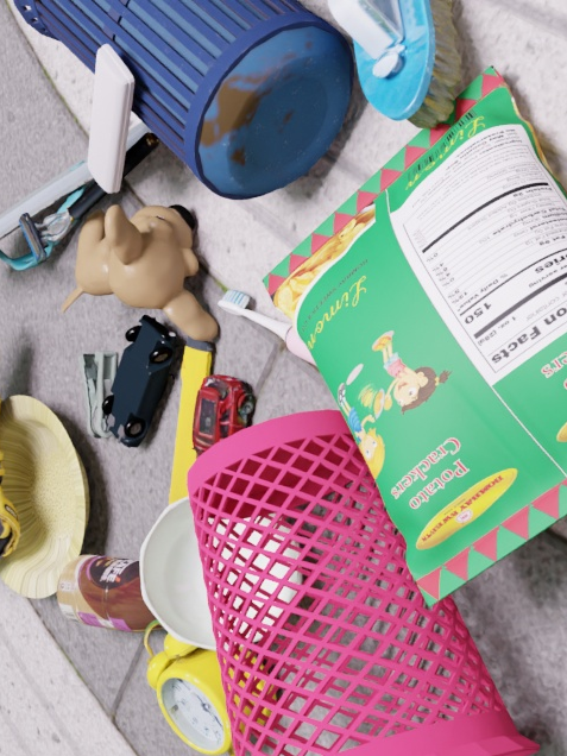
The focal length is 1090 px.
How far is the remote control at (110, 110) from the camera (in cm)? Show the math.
Opposite edges: (116, 52), (105, 192)
Physical span parallel to the image plane ≈ 9.7 cm
Apparent span = sqrt((116 - 105)^2 + (192 - 52)^2) = 140 px
Depth = focal length * physical span / apparent span = 1090 * 9.7 / 140 = 75.5 cm
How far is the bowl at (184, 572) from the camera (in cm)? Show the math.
Opposite edges: (139, 575), (302, 576)
Physical span parallel to the image plane ≈ 11.9 cm
Apparent span = sqrt((302 - 139)^2 + (576 - 575)^2) = 163 px
Depth = focal length * physical span / apparent span = 1090 * 11.9 / 163 = 79.6 cm
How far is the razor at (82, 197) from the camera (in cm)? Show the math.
Opposite edges: (6, 262), (153, 133)
Physical span parallel to the image plane ≈ 15.0 cm
Apparent span = sqrt((153 - 6)^2 + (262 - 133)^2) = 196 px
Depth = focal length * physical span / apparent span = 1090 * 15.0 / 196 = 83.4 cm
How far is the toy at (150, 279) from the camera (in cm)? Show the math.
Opposite edges: (62, 310), (206, 311)
Physical span parallel to the image plane ≈ 11.2 cm
Apparent span = sqrt((206 - 62)^2 + (311 - 310)^2) = 144 px
Depth = focal length * physical span / apparent span = 1090 * 11.2 / 144 = 84.8 cm
